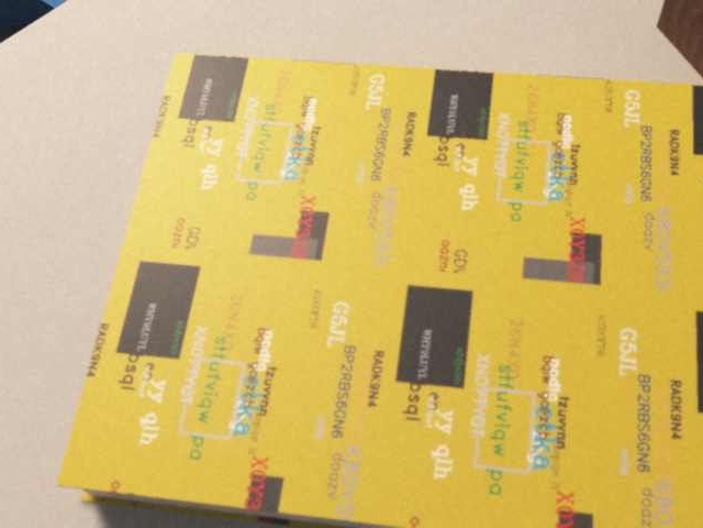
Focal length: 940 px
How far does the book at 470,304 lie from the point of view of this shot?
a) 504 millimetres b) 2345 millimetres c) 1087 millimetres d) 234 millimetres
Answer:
d)
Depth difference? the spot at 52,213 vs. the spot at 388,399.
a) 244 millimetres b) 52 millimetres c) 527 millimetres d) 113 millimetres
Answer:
b)
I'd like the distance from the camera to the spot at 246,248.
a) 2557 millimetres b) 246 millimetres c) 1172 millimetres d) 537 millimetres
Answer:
b)
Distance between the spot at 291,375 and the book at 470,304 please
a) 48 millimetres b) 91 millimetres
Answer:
a)
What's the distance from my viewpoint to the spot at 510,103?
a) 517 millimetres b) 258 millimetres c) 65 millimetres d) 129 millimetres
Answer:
b)
